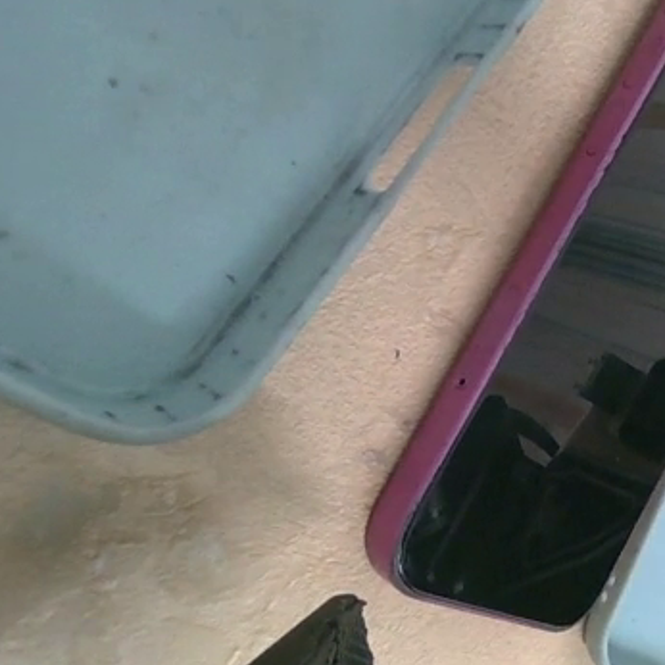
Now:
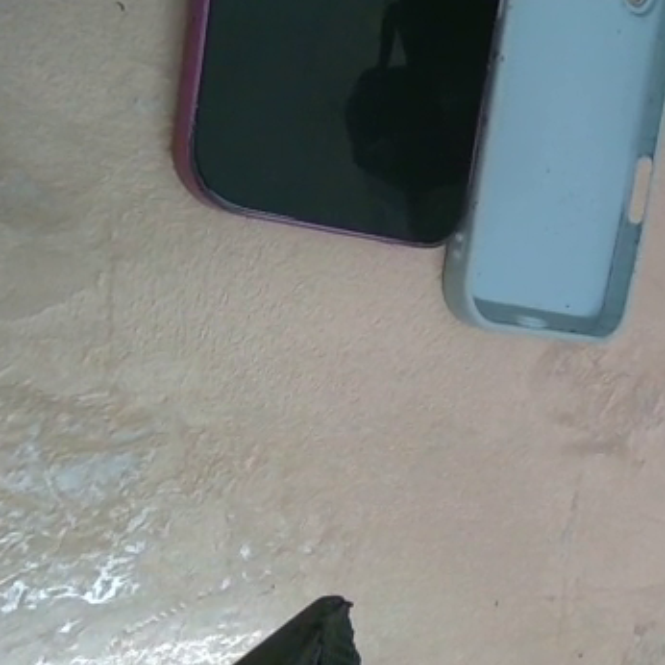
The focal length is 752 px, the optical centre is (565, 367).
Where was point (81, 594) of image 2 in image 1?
out of view
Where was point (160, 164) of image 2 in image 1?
[353, 524]
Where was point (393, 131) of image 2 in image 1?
[576, 508]
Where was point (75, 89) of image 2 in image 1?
[314, 438]
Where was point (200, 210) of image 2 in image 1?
[367, 577]
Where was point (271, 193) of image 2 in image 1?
[450, 572]
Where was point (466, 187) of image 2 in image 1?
[610, 567]
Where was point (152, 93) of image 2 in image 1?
[382, 446]
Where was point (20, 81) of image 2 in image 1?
[265, 426]
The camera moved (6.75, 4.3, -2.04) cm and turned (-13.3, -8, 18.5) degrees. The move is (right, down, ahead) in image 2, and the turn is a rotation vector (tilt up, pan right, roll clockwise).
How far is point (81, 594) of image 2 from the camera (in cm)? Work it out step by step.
Match in image 1: out of view, so can't triangulate
Estimated depth ≈ 14.8 cm
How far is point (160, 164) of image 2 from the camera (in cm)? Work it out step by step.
Match in image 1: (353, 524)
Lens distortion: small
Without the rotation = (353, 524) rotated by (13.3, 8, -18.5) degrees = (496, 388)
Parallax in x = 496 - 160 = 336 px
Pixels from centre = 496 - 565 = -69 px
Depth = (focal length * move right - pixels from centre * move ahead) / parallax = (752 * 6.75 - (-69) * (-2.04)) / 336 = (5076 - 140.76) / 336 = 4935.24 / 336 = 14.7 cm
